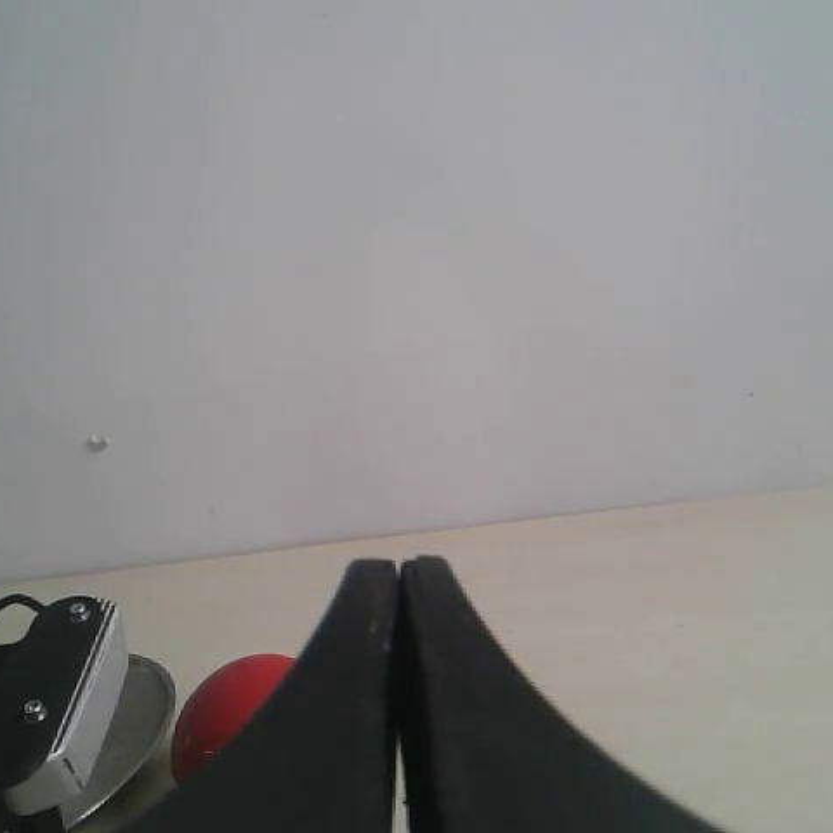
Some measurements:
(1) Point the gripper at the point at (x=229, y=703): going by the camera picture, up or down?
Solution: Down
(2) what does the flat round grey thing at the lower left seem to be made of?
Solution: metal, by the look of it
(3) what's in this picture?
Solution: a pale surface against a plain whitish wall, with dark gripper fingers in front and, at the lower left, a rounded red object, a round grey metallic-looking thing and a black and silver device with screws.
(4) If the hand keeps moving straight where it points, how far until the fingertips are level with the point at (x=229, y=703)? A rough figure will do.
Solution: 25 centimeters
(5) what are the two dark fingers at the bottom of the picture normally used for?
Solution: gripping and picking things up
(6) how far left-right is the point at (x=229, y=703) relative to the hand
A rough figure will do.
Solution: Left 8 centimeters
